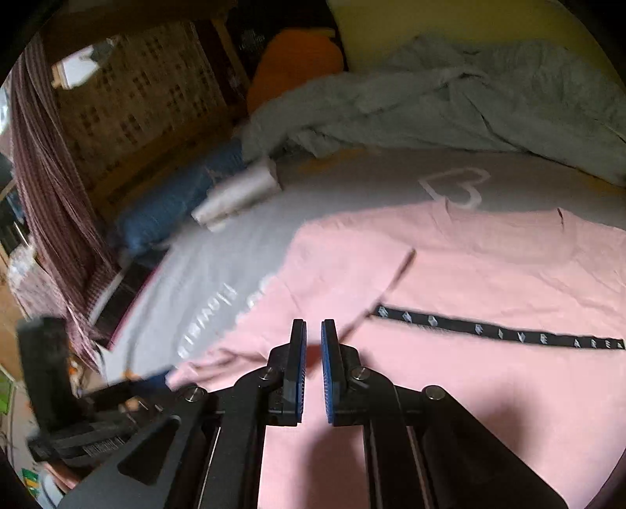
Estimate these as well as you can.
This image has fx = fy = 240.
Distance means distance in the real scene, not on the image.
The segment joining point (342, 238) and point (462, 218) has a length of 5.4in.
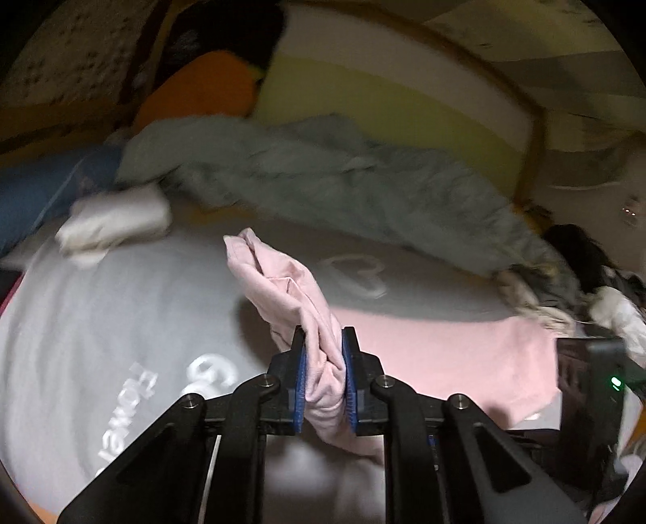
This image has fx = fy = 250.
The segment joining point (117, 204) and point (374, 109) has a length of 38.7in.
